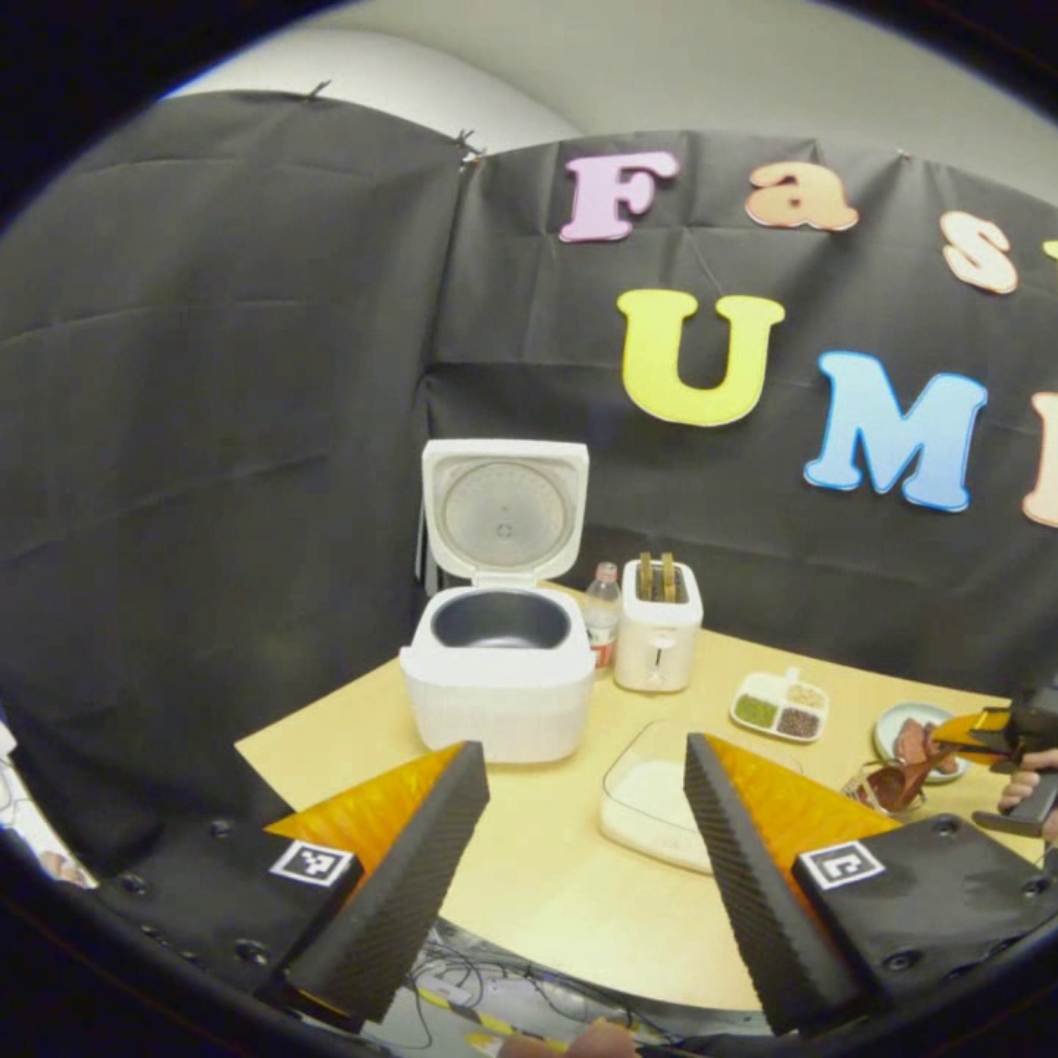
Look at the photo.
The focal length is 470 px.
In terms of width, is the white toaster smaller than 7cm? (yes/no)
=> no
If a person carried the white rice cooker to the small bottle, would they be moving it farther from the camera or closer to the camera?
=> farther
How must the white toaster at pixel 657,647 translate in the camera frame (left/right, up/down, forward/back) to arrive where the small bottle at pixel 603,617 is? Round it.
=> 9cm to the left, 5cm up, 4cm forward
